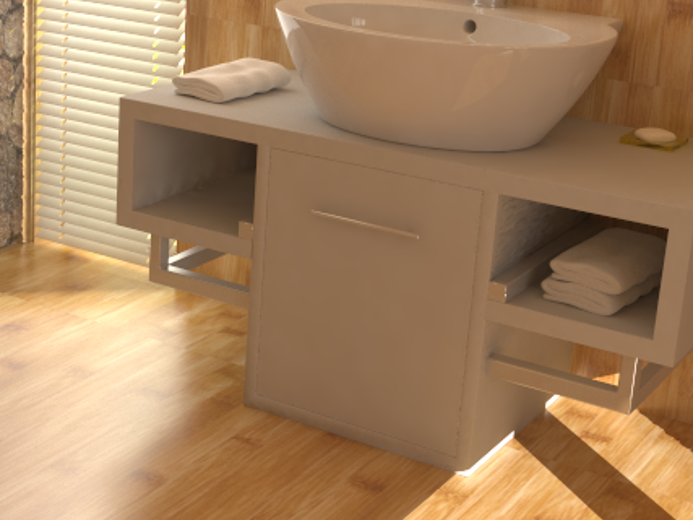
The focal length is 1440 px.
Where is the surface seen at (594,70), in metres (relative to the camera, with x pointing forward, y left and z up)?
(2.60, -0.44, 0.34)

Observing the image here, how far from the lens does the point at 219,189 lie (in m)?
3.06

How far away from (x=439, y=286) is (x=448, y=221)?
121mm

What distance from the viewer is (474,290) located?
8.35 feet

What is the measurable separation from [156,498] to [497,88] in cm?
91

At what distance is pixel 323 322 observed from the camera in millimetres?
2714

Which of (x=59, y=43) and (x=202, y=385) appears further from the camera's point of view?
(x=59, y=43)

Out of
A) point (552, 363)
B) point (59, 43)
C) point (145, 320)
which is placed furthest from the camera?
point (59, 43)

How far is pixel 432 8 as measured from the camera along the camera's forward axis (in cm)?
284

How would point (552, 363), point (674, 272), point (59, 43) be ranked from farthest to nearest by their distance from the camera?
point (59, 43) > point (552, 363) > point (674, 272)

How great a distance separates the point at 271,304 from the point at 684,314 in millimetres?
776

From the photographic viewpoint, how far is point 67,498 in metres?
2.44

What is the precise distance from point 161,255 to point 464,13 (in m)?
0.77

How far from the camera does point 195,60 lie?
3.31 metres

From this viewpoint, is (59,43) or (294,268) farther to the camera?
(59,43)

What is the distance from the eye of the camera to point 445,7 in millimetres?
2844

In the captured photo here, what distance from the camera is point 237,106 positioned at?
2.81 metres

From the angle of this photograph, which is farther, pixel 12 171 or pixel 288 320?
pixel 12 171

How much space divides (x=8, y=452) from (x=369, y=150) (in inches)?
33.4

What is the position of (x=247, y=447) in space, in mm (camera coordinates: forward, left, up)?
(2680, 185, -348)

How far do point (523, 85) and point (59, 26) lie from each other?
4.74 feet

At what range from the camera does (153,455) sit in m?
2.61

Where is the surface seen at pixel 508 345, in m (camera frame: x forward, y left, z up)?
(2.69, -0.29, -0.16)
